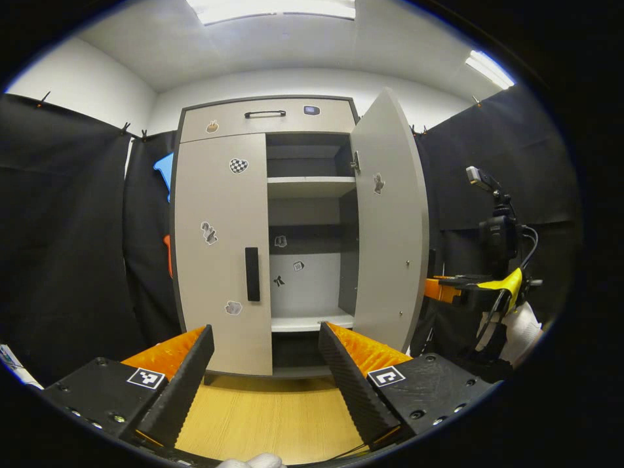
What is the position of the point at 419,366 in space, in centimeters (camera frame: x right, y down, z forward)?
(5.7, 7.0, 7.2)

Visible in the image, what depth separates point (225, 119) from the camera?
47.9cm

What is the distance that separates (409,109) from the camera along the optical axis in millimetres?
1331

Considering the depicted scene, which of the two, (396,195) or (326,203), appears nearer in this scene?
(396,195)

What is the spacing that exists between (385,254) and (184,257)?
47.4 cm

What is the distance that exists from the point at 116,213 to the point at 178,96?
1.435 meters

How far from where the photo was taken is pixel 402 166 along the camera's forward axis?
297mm

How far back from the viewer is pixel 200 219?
47.0 cm

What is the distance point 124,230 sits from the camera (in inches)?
31.38

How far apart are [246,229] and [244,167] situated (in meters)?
0.182

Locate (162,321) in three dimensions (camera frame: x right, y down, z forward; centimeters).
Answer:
(-79.8, 56.1, 84.2)

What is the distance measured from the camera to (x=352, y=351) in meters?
0.108

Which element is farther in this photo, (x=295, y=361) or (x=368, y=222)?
(x=295, y=361)

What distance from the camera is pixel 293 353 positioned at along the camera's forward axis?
0.638 m

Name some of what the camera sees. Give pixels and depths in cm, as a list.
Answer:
- shoe cabinet [273,115]: 49.8 cm

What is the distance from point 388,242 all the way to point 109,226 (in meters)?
1.164

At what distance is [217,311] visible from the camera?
47.7 cm

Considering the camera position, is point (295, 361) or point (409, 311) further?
point (295, 361)
